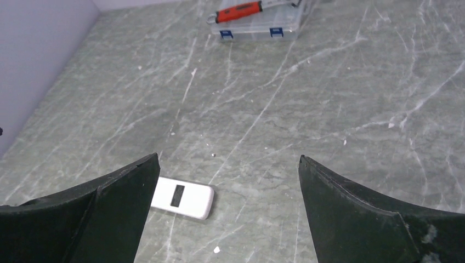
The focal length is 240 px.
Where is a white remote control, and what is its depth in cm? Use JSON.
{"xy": [181, 197], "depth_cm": 40.5}
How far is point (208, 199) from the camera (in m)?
0.390
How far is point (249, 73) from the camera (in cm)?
51.3
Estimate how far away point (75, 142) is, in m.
0.580
